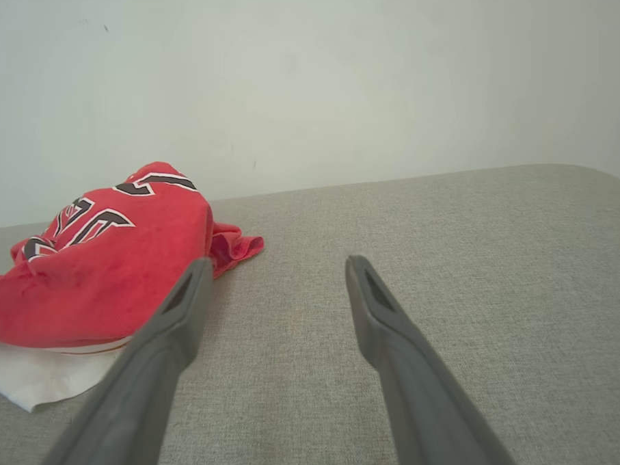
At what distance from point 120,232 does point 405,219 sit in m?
0.25

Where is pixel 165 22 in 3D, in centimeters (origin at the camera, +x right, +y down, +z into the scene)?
(-22.0, -32.1, 51.4)

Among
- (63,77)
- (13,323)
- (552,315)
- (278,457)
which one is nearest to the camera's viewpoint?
(278,457)

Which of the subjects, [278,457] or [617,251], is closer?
[278,457]

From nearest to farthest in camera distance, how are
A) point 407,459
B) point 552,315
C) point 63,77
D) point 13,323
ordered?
1. point 407,459
2. point 13,323
3. point 552,315
4. point 63,77

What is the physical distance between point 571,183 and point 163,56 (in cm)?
59.3

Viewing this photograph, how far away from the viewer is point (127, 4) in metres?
0.50

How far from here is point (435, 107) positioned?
0.56m

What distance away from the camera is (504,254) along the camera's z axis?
26.9 centimetres

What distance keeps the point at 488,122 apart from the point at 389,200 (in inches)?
12.18

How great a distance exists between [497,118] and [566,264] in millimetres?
391

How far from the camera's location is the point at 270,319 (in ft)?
0.76

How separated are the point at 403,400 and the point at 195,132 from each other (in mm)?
601

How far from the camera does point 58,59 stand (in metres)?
0.54

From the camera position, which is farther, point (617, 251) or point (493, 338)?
point (617, 251)

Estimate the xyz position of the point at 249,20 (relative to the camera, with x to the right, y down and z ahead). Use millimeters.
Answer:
(-90, -317, 513)

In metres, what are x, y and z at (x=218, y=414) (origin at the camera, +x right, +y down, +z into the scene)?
(-0.051, 0.103, 0.177)

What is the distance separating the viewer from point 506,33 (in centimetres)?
51.2

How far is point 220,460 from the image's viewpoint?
157mm

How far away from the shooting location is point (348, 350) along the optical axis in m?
0.20

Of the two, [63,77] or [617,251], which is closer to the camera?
[617,251]

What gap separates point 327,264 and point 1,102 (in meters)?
0.69

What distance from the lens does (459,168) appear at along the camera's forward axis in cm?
60.2
